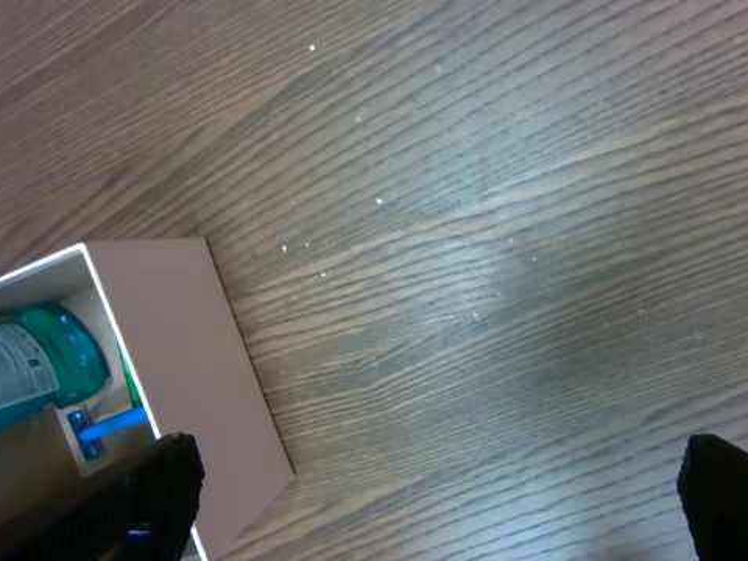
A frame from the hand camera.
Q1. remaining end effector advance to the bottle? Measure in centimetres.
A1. 20.7 centimetres

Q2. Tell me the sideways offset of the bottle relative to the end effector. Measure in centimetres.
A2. 27.6 centimetres to the left

